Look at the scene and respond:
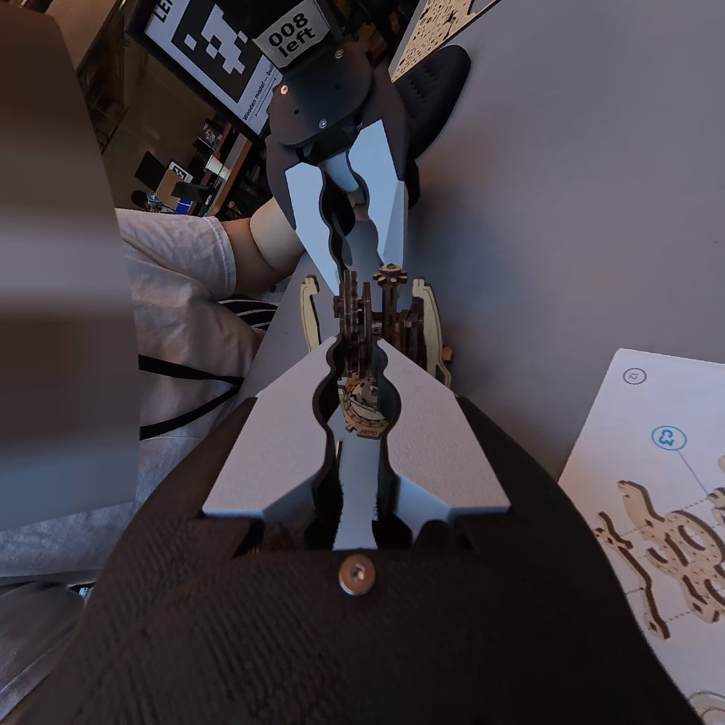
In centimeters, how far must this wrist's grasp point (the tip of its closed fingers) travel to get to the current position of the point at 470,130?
21.6

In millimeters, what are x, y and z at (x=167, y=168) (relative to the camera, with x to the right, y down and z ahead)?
(-1957, -1946, 3059)

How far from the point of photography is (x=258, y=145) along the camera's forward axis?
2.649ft

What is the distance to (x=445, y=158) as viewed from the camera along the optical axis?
0.844 ft

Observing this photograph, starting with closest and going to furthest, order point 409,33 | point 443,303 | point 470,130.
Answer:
point 443,303, point 470,130, point 409,33

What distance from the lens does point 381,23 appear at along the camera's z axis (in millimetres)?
2140

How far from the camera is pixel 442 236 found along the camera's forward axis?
0.223m

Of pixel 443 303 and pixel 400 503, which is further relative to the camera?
pixel 443 303

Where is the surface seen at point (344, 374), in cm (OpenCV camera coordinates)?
(-0.9, 0.6, 14.9)

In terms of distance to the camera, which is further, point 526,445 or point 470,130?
point 470,130

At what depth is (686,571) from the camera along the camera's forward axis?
87 mm

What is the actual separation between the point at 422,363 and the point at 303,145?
0.528 ft

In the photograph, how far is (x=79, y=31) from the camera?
11.795 feet

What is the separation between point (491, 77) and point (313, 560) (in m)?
0.354

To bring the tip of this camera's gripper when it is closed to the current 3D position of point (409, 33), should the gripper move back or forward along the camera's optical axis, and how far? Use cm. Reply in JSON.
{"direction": "forward", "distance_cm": 27.8}

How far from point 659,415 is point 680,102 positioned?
14.7 cm

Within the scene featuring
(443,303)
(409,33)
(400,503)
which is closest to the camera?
(400,503)

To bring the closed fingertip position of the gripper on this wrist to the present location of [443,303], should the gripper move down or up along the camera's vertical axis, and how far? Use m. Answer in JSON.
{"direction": "up", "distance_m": 0.025}

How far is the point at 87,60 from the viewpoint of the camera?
379.8 cm

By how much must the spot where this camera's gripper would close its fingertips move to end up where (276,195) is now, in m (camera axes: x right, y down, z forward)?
(-0.056, -0.097, 0.048)

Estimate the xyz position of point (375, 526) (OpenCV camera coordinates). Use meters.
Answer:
(0.008, 0.092, 0.171)

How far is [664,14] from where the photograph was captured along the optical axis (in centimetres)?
16.0

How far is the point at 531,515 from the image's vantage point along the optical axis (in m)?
0.062

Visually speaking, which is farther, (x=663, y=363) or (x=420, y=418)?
(x=663, y=363)

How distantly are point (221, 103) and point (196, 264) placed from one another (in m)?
0.627

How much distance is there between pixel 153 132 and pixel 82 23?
112.1 centimetres

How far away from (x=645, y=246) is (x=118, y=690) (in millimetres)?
196
